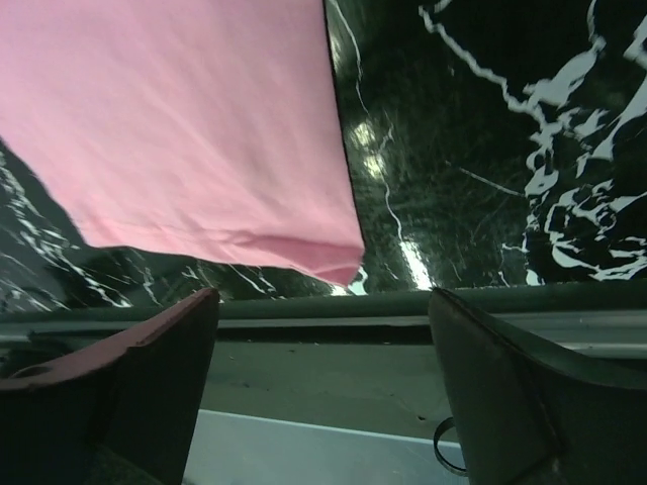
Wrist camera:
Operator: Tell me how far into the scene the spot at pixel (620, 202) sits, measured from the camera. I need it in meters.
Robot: 0.136
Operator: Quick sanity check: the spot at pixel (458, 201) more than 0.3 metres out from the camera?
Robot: Nope
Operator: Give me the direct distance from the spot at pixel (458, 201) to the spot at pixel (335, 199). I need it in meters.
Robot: 0.052
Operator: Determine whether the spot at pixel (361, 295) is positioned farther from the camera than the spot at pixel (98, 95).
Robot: Yep
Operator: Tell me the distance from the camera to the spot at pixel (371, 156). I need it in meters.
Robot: 0.154
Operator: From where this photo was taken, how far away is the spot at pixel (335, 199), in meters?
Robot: 0.174
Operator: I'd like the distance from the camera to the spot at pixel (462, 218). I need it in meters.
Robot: 0.161
